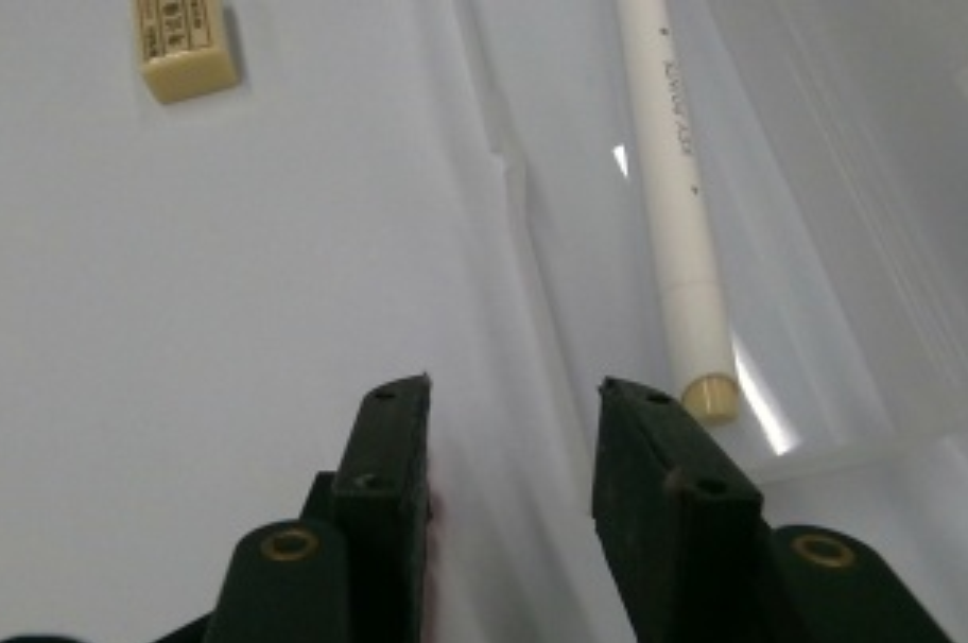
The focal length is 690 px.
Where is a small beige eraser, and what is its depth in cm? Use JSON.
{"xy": [189, 71], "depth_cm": 18.2}
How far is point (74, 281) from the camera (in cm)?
17.0
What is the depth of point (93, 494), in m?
0.149
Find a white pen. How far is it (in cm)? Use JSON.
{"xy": [667, 167], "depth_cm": 15.6}
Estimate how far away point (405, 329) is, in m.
0.158
